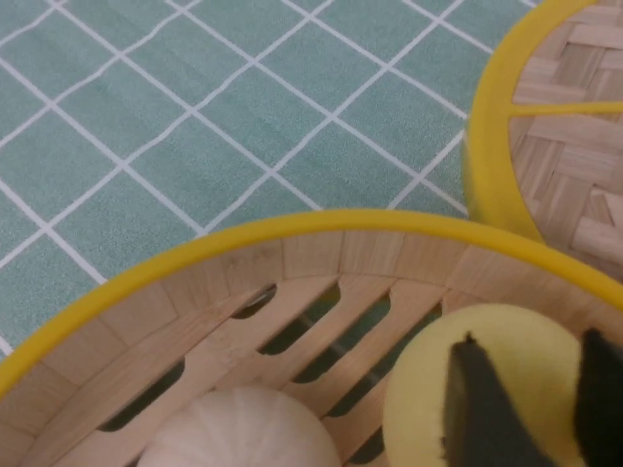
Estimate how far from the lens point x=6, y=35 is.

Around 27.9 centimeters

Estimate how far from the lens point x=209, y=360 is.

Around 17.8 centimeters

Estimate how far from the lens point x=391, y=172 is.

Around 24.2 centimeters

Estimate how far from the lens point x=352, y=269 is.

Around 18.9 centimeters

